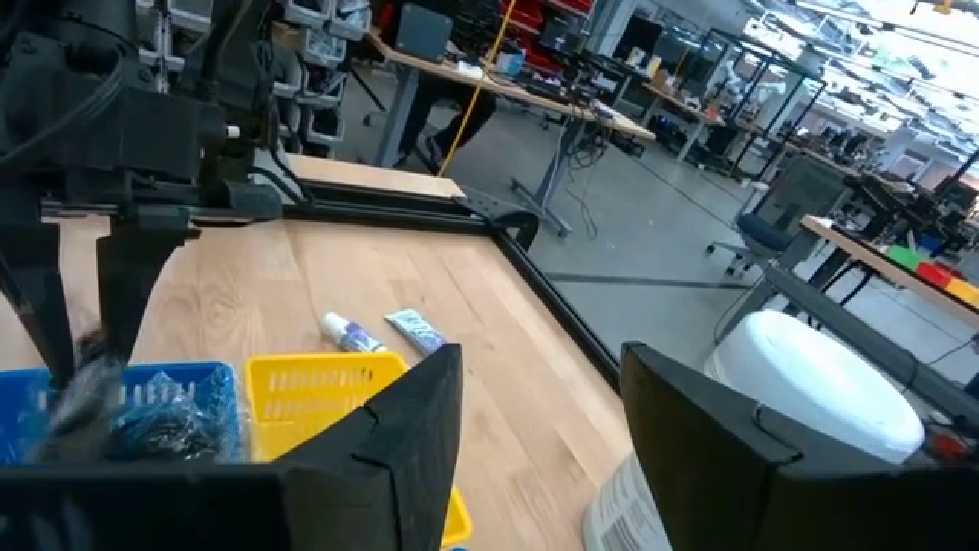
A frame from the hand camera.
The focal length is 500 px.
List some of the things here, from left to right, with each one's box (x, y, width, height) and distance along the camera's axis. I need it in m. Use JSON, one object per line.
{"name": "blue plastic basket", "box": [0, 363, 243, 102], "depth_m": 0.262}
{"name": "yellow plastic basket", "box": [245, 352, 228, 194], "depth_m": 0.355}
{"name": "white plastic container", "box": [297, 73, 50, 37], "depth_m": 2.099}
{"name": "white plastic container", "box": [300, 28, 46, 41], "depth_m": 1.965}
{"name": "white plastic container", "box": [303, 110, 43, 37], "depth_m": 2.173}
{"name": "clear plastic bag", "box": [309, 29, 35, 29], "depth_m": 1.961}
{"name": "white glue stick", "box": [321, 312, 66, 40], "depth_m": 0.438}
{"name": "toothpaste tube", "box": [385, 309, 62, 46], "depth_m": 0.503}
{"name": "white plastic container", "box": [583, 453, 89, 98], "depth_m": 0.339}
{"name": "white plastic container", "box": [704, 311, 220, 153], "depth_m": 0.269}
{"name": "office chair", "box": [705, 181, 95, 95], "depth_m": 3.416}

